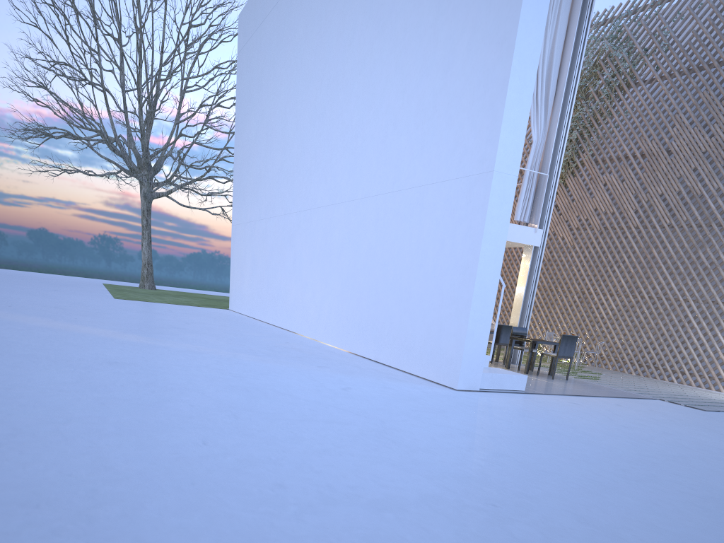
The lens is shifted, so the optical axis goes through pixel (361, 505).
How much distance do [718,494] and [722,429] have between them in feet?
6.29

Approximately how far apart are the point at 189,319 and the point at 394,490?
6411 mm

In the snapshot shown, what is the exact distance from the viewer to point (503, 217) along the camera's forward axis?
12.5ft

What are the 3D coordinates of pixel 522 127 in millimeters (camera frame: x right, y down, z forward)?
(1002, -2363, 3639)

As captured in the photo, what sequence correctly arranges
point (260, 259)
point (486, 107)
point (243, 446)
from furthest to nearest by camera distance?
1. point (260, 259)
2. point (486, 107)
3. point (243, 446)

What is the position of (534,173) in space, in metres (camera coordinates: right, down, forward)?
(1.76, -3.39, 5.94)

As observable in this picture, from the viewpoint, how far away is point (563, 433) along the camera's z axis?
3100 mm

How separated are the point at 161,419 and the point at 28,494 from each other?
0.95m

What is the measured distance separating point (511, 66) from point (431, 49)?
1.10 metres

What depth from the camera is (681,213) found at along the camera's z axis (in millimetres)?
6532

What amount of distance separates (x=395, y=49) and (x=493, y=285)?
7.87 ft

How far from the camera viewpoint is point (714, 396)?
5688mm

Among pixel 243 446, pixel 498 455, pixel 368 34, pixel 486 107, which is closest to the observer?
pixel 243 446

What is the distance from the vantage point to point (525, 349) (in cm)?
587

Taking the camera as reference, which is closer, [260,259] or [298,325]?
[298,325]

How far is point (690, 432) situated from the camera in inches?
142

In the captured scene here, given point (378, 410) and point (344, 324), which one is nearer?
point (378, 410)

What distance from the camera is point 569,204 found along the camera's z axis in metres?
7.78

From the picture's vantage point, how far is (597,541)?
5.42 feet

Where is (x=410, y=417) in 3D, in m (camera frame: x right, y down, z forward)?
(0.25, -0.46, 3.04)

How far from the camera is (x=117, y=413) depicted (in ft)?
7.94

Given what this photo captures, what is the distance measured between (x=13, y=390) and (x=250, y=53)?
27.9 ft
